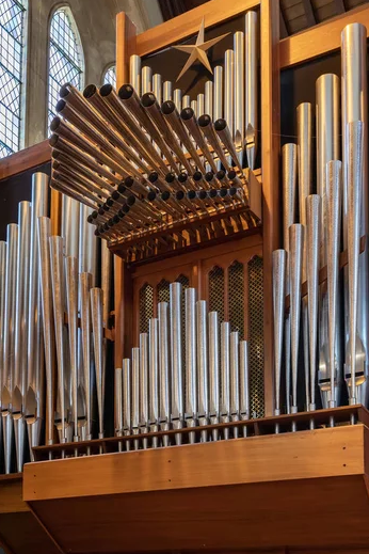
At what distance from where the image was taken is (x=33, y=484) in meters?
7.14

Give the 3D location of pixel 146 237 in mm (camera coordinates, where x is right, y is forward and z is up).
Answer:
(-290, 7457, 302)

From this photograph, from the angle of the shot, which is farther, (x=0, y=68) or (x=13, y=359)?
(x=0, y=68)

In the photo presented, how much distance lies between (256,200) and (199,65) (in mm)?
1504

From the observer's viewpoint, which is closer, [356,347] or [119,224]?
[356,347]

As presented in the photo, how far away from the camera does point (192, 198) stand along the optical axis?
6.95 m

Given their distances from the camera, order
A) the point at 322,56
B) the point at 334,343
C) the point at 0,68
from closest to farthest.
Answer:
1. the point at 334,343
2. the point at 322,56
3. the point at 0,68

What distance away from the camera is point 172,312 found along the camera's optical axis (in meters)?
6.94

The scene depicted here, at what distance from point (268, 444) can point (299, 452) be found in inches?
8.5

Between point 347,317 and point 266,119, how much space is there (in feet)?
5.75

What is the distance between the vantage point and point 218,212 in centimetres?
705

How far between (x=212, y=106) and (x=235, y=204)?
3.58 feet

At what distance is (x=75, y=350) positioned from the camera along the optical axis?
7582mm

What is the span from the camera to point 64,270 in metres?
7.87

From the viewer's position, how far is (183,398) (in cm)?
679

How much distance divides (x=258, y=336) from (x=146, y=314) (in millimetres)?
1106

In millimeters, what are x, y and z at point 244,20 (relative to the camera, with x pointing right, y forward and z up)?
(481, 7745, 2043)

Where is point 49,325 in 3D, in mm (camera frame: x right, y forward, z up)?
(-1084, 7828, -385)

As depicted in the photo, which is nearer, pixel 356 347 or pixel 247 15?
pixel 356 347

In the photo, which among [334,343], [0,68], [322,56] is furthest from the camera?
[0,68]

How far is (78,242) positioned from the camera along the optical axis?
8.26 meters

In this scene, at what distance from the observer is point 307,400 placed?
20.6ft

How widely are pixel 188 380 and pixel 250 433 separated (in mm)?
566
